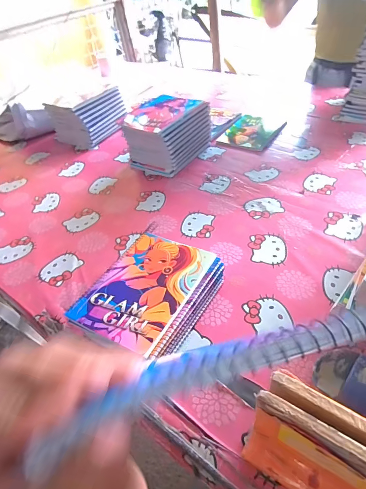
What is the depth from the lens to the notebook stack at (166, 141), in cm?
82.5
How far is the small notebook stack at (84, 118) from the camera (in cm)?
97.7
